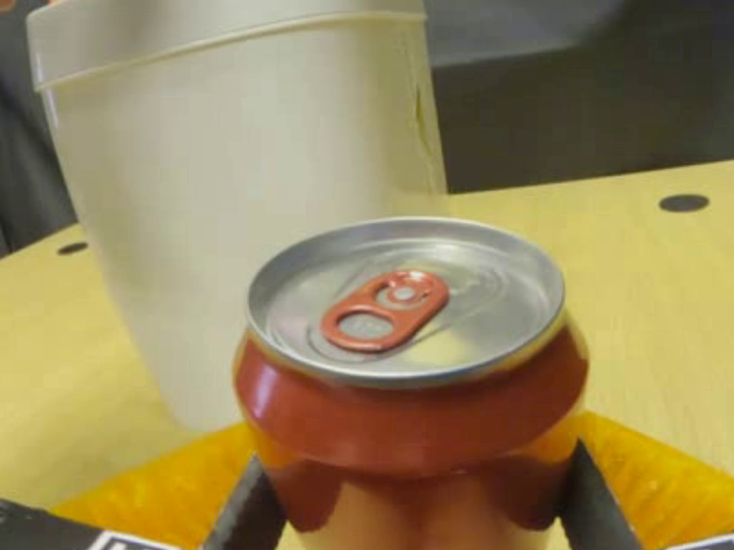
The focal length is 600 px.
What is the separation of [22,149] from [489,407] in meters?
1.21

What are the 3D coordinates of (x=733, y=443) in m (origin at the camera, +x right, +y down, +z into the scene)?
(0.171, 0.104, 0.232)

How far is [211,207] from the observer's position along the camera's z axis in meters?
0.27

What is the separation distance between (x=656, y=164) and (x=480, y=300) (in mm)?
679

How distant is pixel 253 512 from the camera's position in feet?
0.37

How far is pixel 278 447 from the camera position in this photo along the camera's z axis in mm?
99

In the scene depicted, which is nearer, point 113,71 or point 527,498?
point 527,498

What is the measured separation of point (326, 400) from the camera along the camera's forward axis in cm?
9.2

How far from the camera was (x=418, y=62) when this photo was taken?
322mm

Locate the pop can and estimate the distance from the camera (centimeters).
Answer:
(413,414), 8.9 centimeters

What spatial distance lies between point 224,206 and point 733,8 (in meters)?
0.64

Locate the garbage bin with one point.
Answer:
[242,162]

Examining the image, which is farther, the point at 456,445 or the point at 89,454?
the point at 89,454

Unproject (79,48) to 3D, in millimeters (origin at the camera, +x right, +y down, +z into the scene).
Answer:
(-147, -118, 242)

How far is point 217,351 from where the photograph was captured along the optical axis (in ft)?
1.03

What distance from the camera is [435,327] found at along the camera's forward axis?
96mm

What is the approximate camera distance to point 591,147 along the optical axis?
0.68m

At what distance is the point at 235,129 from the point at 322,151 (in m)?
0.04

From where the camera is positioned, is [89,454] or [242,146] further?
[89,454]
